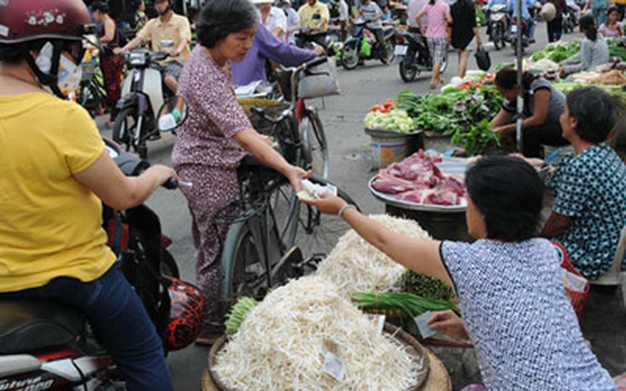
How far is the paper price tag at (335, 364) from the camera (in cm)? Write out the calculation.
Opposite edges: (334, 353), (334, 378)
True size ≈ 10.0 cm
Size in the image = 378 − 353 = 25 px
Focal length ≈ 640 px
Depth = focal length × true size / size in the image = 640 × 10.0 / 25 = 256.0 cm
